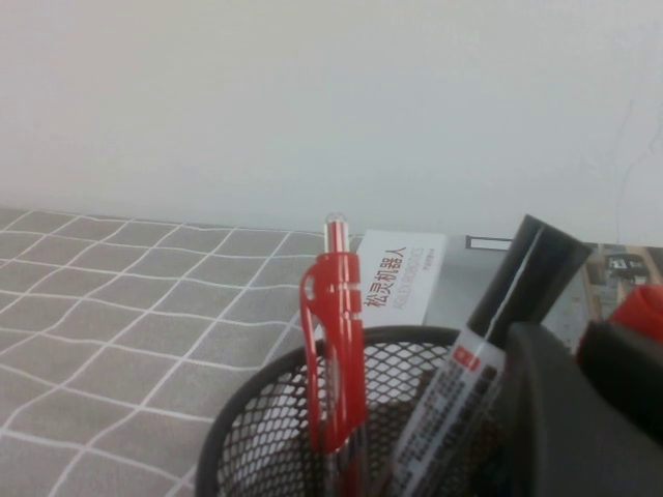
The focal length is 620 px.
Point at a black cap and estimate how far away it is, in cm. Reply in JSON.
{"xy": [544, 258], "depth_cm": 14.2}
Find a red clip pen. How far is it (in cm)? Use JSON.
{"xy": [335, 302], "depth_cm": 16.4}
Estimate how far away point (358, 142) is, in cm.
44.1
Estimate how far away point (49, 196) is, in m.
0.567
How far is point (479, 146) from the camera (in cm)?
41.4
